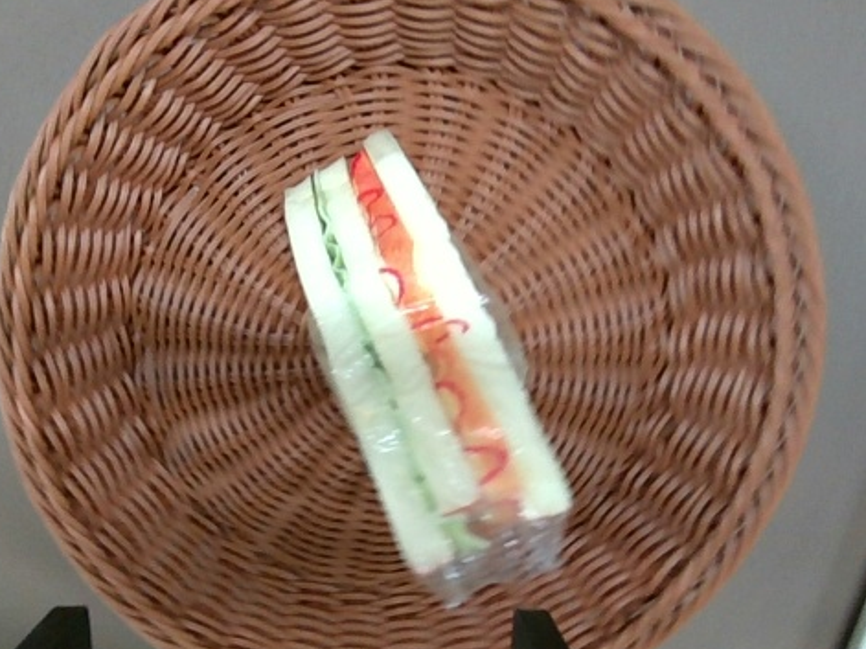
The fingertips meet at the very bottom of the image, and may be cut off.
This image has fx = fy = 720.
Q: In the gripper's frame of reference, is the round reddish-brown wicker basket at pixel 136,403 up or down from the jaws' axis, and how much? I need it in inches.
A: You'd move 0.9 inches up.
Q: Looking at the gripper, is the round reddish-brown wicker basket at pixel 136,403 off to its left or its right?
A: The round reddish-brown wicker basket at pixel 136,403? left.
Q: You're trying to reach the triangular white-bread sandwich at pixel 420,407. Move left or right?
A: Easy: right.
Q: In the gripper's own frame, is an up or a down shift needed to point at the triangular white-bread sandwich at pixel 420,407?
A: Move the gripper up.
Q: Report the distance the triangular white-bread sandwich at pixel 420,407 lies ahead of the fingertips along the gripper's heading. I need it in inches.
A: 1.6 inches from the fingertips.
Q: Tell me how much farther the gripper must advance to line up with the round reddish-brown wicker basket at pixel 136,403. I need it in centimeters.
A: About 14.7 centimeters along the axis.
